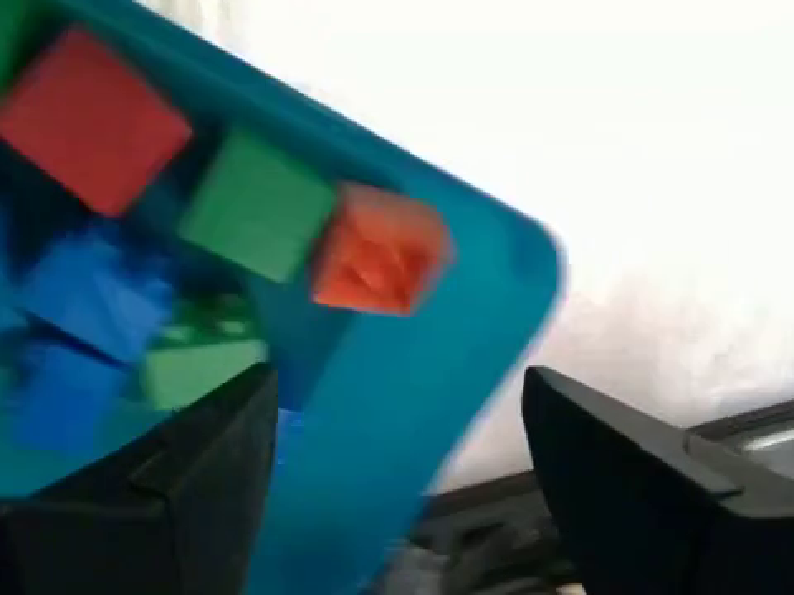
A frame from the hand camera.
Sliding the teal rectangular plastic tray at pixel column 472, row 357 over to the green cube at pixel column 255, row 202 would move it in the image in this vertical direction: up.
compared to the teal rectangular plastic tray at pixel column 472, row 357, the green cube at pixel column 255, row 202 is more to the left in this shot.
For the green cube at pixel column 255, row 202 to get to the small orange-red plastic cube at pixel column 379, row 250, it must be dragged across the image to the right.
